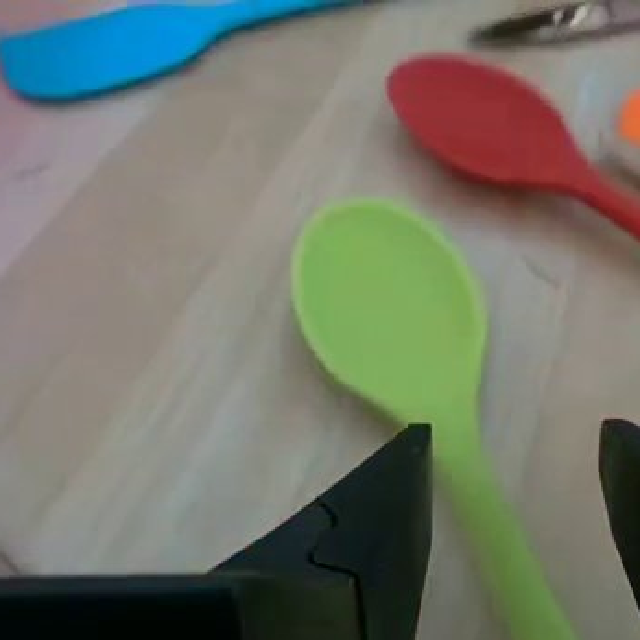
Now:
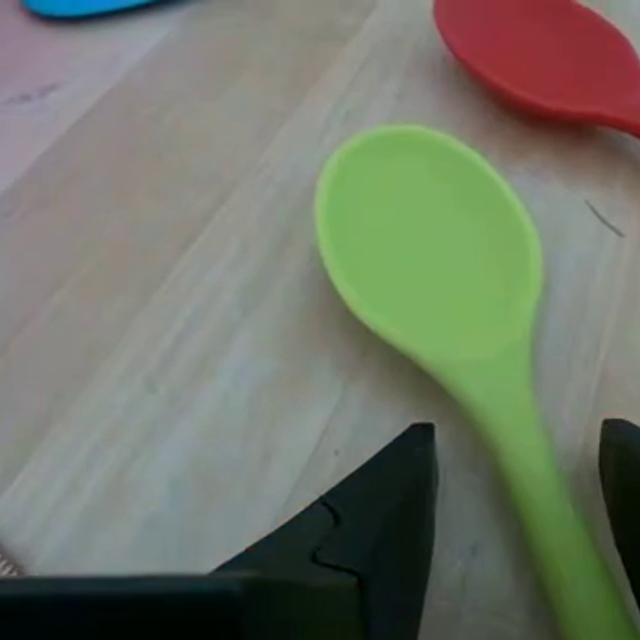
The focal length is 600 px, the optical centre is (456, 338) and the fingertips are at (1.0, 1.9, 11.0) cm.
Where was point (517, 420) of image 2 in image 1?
[466, 458]
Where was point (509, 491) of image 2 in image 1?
[464, 518]
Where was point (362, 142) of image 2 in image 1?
[330, 215]
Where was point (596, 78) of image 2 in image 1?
[532, 146]
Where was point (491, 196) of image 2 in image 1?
[441, 261]
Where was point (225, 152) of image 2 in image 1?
[208, 221]
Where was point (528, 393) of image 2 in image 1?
[476, 434]
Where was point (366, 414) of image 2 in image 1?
[341, 458]
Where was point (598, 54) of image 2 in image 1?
[532, 124]
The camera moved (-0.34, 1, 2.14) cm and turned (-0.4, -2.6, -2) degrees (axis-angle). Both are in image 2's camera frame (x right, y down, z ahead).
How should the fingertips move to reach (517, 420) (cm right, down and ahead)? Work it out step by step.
In image 1: (466, 458)
Lens distortion: small
With the camera's turn undone = (466, 458) rotated by (0.4, 2.6, 2) degrees = (489, 455)
Disparity in y = 455 - 420 = 35 px
Pixels from centre = 455 - 338 = 117 px
Depth = (focal length * move down - pixels from centre * move ahead) / disparity = (600 * 1 - 117 * 2.14) / 35 = (600 - 250.38) / 35 = 349.62 / 35 = 10.0 cm
Right of the camera = (x - centre x) * depth / focal length = (517 - 456) * 10.0 / 600 = 1.0 cm
Down from the camera = (y - centre y) * depth / focal length = (420 - 338) * 10.0 / 600 = 1.4 cm
Offset = (right, down, depth) - fingertips = (1.0, 1.4, 10.0) - (1.0, 1.9, 11.0) = (0.0, -0.5, -1.0) cm
Between the fingers? yes
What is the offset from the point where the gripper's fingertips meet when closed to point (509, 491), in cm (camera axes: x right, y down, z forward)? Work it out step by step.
In image 1: (464, 518)
Lens distortion: small
With the camera's turn undone = (464, 518) rotated by (0.4, 2.6, 2) degrees = (485, 514)
Disparity in x = 485 - 509 = -24 px
Pixels from centre = 485 - 456 = 29 px
Depth = (focal length * move right - pixels from centre * move ahead) / disparity = (600 * (-0.34) - 29 * 2.14) / (-24) = (-204 - 62.06) / (-24) = -266.06 / (-24) = 11.1 cm
Right of the camera = (x - centre x) * depth / focal length = (509 - 456) * 11.1 / 600 = 1.0 cm
Down from the camera = (y - centre y) * depth / focal length = (491 - 338) * 11.1 / 600 = 2.8 cm
Offset = (right, down, depth) - fingertips = (1.0, 2.8, 11.1) - (1.0, 1.9, 11.0) = (0.0, 0.9, 0.1) cm
Between the fingers? yes
